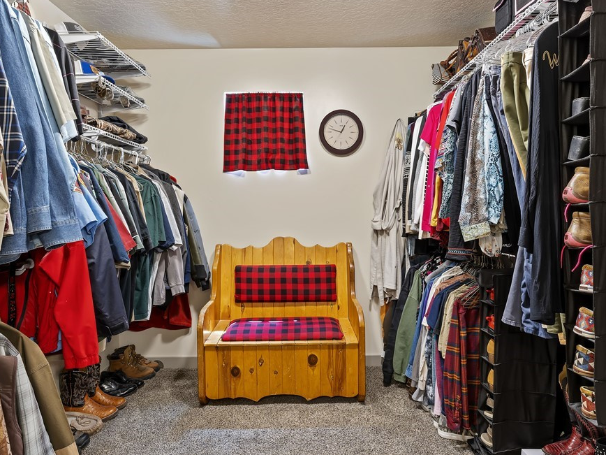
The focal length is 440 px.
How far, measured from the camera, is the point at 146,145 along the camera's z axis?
3.52 meters

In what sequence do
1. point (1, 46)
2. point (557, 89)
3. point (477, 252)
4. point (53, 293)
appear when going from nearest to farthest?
point (1, 46) < point (557, 89) < point (53, 293) < point (477, 252)

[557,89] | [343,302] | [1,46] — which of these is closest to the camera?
[1,46]

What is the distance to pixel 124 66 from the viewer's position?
10.4 ft

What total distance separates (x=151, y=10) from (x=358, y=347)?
2.50m

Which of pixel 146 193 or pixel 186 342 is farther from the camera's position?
pixel 186 342

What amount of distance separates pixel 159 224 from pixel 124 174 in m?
0.36

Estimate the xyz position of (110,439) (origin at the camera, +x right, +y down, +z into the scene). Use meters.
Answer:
(-1.02, 1.12, 2.38)

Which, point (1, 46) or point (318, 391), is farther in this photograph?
point (318, 391)

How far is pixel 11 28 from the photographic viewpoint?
132 cm

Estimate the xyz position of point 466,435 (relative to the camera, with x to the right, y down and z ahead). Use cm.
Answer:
(83, 106, 228)

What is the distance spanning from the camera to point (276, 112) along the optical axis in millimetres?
3447

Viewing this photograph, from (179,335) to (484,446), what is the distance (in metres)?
2.33

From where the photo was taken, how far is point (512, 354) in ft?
6.44

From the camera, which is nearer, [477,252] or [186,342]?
[477,252]

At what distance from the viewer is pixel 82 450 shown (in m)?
2.25

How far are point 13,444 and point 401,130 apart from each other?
9.49 ft

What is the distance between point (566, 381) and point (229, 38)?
2.98 meters

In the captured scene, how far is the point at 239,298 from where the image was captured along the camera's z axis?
325 centimetres

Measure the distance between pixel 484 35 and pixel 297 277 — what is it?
6.44 ft

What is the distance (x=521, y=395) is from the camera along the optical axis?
6.51ft

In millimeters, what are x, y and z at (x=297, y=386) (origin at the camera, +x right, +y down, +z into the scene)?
(-32, 984, 2776)

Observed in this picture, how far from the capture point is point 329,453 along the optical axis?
2.19 m
